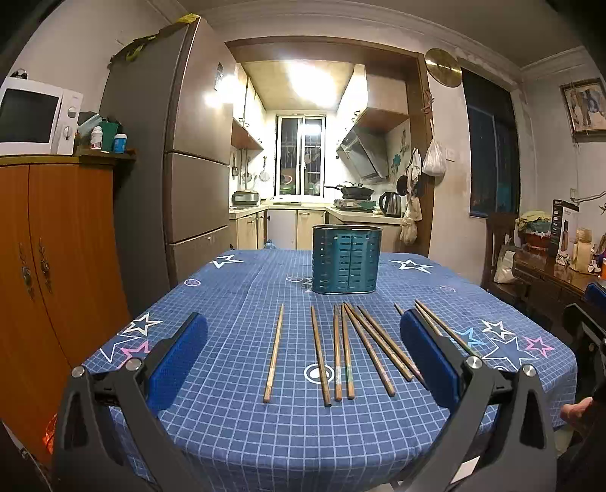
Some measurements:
Operator: Does the blue checked tablecloth at (235,424) appear closer to the camera than the teal slotted utensil holder at (345,259) in this picture? True or false?
Robot: true
Operator: Distance of the tall fridge at (189,151) from the lens, in cm? No need to be exact. Tell me briefly.
Robot: Maybe 80 cm.
Operator: ok so the point at (434,174) and the point at (146,108), which one is further away from the camera in this shot
Tell me briefly.
Robot: The point at (434,174), it's more distant.
Operator: How much distance separates the camera from the point at (119,214), in cm? No need to be exact. Tell me briefly.
Robot: Maybe 77 cm.
Operator: Estimate the true distance between the teal slotted utensil holder at (345,259) and the blue checked tablecloth at (235,424). In cm, please. No need to be exact. Tell me briefly.
Robot: I get 37 cm.
